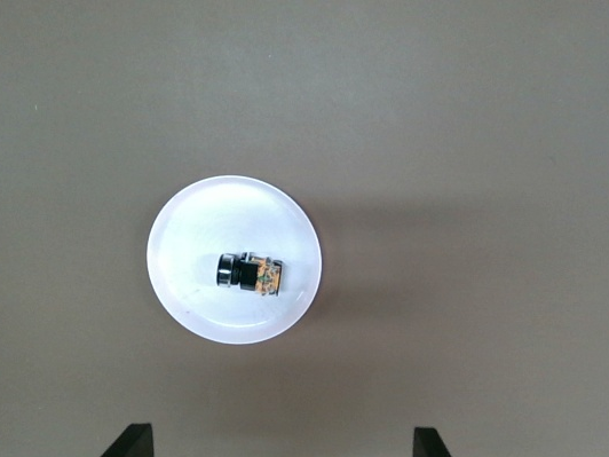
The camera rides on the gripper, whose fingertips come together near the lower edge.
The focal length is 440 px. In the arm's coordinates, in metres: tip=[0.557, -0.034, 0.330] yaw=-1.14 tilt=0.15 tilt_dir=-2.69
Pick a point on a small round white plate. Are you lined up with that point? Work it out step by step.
Small round white plate: at (223, 214)
Spot straight below the gripper: (302, 252)
Offset right in the picture ≈ -0.083 m
Offset up in the picture ≈ 0.042 m
Picture right, in the arm's axes = (cos(yaw), sin(yaw)) = (cos(-1.14), sin(-1.14)) = (0.418, -0.909)
Picture up, in the arm's axes = (-sin(yaw), cos(yaw)) = (0.909, 0.418)
Move = offset right × picture right + offset up × picture up = -0.083 × (0.418, -0.909) + 0.042 × (0.909, 0.418) = (0.003, 0.093) m
Target = tip + move = (0.557, -0.034) + (0.003, 0.093) = (0.560, 0.059) m
Length of the move = √(0.003² + 0.093²) = 0.093 m
Lined up (within 0.02 m)? 0.093 ≥ 0.02, so no
